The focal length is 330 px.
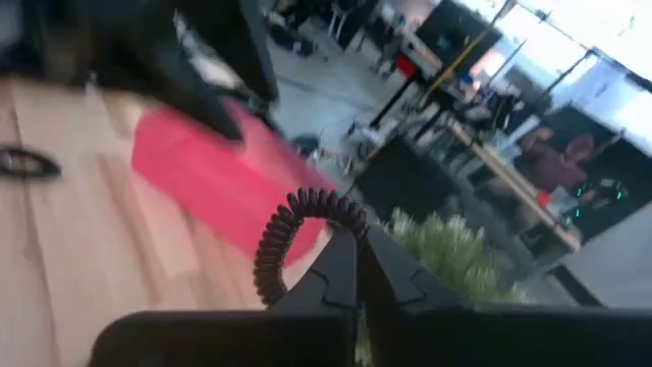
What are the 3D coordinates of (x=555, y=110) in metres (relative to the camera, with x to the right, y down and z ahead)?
(2.379, -0.765, 3.343)

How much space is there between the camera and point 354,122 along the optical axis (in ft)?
11.488

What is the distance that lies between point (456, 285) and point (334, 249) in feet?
0.770

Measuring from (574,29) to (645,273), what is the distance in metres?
2.650

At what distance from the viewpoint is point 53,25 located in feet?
0.353

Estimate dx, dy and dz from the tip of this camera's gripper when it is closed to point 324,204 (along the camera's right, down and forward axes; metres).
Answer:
(-0.010, -0.012, 0.002)

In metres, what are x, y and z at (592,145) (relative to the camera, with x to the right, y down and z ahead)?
(2.638, -0.394, 3.201)

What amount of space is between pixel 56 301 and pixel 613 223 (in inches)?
171.08

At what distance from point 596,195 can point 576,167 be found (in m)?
0.285

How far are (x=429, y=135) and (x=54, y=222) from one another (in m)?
3.137

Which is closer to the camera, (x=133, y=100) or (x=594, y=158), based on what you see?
(x=133, y=100)

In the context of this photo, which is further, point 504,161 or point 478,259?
point 504,161

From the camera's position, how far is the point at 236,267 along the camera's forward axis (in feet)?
1.307

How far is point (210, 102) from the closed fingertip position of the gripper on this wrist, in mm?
89

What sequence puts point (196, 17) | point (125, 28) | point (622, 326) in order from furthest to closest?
point (196, 17)
point (125, 28)
point (622, 326)

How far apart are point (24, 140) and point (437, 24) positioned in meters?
3.058

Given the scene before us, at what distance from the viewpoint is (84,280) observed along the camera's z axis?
288 millimetres

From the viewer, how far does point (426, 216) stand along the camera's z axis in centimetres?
237.2

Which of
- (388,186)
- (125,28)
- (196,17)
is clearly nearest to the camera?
(125,28)

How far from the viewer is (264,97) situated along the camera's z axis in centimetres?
18.4

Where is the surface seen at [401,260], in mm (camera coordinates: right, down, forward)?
(19, 18, 80)

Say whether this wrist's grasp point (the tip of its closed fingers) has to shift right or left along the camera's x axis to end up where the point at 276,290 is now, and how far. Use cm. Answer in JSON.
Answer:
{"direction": "left", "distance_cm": 2.7}

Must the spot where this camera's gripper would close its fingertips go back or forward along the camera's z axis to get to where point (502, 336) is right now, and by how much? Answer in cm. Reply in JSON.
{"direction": "back", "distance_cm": 7.3}

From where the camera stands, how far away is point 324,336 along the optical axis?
35 millimetres

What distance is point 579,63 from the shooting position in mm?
3225

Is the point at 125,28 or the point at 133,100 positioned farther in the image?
the point at 133,100

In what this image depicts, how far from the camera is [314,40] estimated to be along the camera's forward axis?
15.573ft
